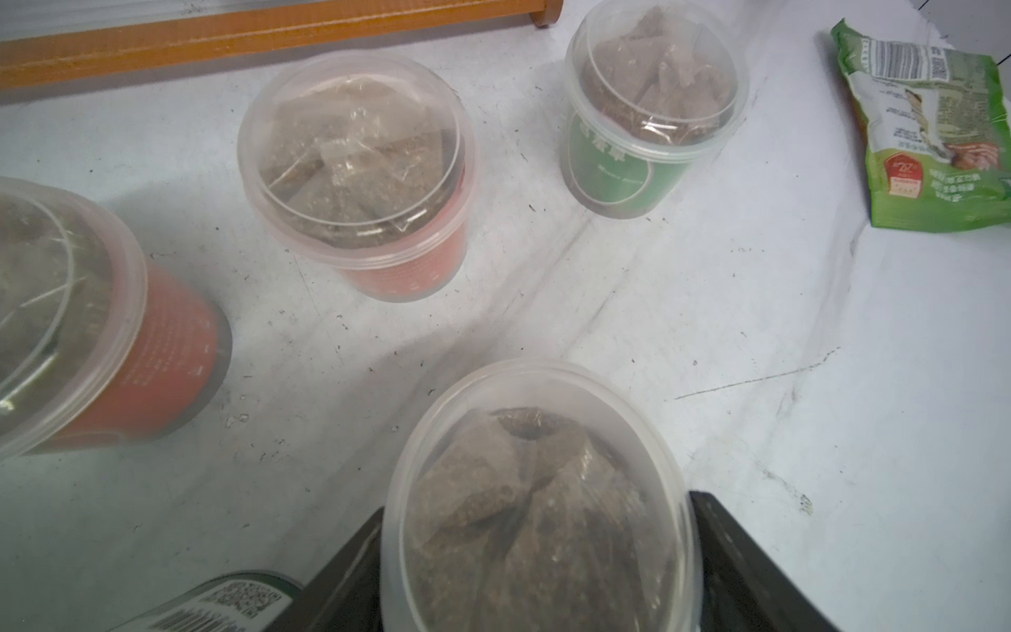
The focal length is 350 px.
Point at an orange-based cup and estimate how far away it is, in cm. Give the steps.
Position in the image: (356, 132)
Endpoints: (238, 158), (473, 188)
Size in the image = √((473 - 238)² + (188 - 158)²) = 237 px
Actual size ≈ 7.1 cm
Distance from the camera = focal length × actual size / size in the image = 350 × 7.1 / 237 = 10.5 cm
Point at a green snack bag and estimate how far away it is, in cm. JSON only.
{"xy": [928, 95], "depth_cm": 22.0}
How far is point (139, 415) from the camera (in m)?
0.11
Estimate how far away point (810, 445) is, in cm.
16.4
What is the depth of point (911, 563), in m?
0.15
